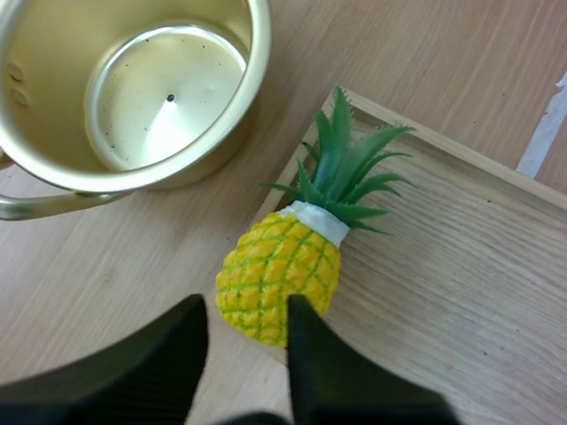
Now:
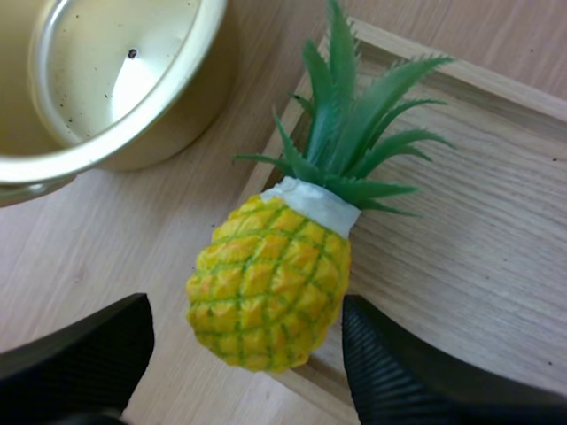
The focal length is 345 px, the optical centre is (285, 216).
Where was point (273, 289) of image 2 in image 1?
[287, 278]
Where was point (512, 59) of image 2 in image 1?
[461, 127]
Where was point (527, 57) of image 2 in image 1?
[471, 127]
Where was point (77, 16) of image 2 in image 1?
[127, 65]
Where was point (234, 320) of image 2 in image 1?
[257, 300]
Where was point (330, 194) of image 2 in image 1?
[329, 214]
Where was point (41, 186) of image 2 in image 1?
[107, 196]
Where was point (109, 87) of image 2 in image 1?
[149, 122]
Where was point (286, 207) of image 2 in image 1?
[297, 221]
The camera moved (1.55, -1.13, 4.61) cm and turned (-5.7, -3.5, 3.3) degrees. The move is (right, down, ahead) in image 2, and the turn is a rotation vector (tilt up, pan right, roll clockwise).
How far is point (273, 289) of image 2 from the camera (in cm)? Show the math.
Same point in image 1: (287, 278)
Lens distortion: small
Corrected for the turn = (287, 278) rotated by (5.7, 3.5, -3.3) degrees = (311, 242)
Shift in y = 242 - 289 = -47 px
Pixels from centre = 242 - 216 = 26 px
Depth = (focal length * move down - pixels from centre * move ahead) / shift = (345 * (-1.13) - 26 * 4.61) / (-47) = (-389.85 - 119.86) / (-47) = -509.71 / (-47) = 10.8 cm
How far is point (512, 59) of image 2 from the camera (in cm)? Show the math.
Same point in image 1: (461, 127)
Lens distortion: small
Corrected for the turn = (461, 127) rotated by (5.7, 3.5, -3.3) degrees = (488, 74)
Shift in x = 488 - 512 = -24 px
Pixels from centre = 488 - 285 = 203 px
Depth = (focal length * move right - pixels from centre * move ahead) / shift = (345 * 1.55 - 203 * 4.61) / (-24) = (534.75 - 935.83) / (-24) = -401.08 / (-24) = 16.7 cm
